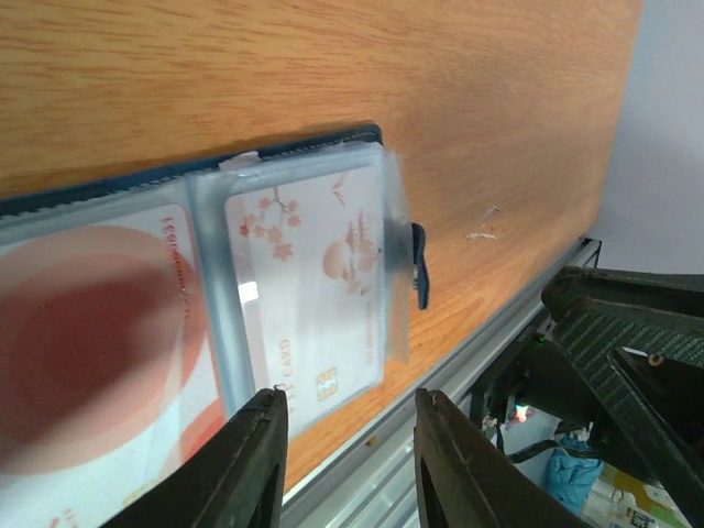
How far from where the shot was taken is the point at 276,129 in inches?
5.02

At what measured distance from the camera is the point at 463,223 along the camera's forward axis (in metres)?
0.24

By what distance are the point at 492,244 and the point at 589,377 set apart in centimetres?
17.2

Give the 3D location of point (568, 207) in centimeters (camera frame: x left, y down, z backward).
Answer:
(-21.8, -5.3, -42.4)

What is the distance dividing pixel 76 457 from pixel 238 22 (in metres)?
0.11

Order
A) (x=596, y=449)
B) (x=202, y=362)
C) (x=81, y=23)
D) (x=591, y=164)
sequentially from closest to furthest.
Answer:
1. (x=81, y=23)
2. (x=202, y=362)
3. (x=596, y=449)
4. (x=591, y=164)

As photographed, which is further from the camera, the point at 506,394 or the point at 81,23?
the point at 506,394

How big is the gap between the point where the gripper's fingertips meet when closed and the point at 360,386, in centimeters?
7.8

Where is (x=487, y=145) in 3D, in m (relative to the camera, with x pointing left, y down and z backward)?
(-0.079, -0.066, -0.245)

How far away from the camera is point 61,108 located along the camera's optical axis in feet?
0.28

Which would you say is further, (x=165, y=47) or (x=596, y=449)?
(x=596, y=449)

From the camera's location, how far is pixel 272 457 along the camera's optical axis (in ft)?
0.27

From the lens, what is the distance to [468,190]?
0.784ft

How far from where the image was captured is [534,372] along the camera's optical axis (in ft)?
1.20

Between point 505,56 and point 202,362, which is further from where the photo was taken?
point 505,56

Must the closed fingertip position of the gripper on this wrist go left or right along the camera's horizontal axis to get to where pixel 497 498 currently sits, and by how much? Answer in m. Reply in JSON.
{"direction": "right", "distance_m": 0.018}

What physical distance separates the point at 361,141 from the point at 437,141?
0.06 metres

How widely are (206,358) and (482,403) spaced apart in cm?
26.2

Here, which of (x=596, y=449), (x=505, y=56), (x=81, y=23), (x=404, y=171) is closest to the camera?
(x=81, y=23)

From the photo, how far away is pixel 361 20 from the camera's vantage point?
144 millimetres

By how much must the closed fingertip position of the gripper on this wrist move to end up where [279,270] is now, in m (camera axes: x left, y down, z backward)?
(0.021, -0.031, -0.031)

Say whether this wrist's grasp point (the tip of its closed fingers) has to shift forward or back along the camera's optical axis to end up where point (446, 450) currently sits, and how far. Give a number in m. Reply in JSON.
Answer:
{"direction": "back", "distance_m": 0.026}

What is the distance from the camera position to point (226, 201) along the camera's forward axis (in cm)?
10.9

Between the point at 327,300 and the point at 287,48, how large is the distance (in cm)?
7.8

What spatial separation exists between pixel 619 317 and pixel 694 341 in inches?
0.70

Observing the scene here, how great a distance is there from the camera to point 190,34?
0.10m

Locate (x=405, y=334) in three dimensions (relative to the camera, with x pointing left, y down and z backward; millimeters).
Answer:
(-29, 37, -216)
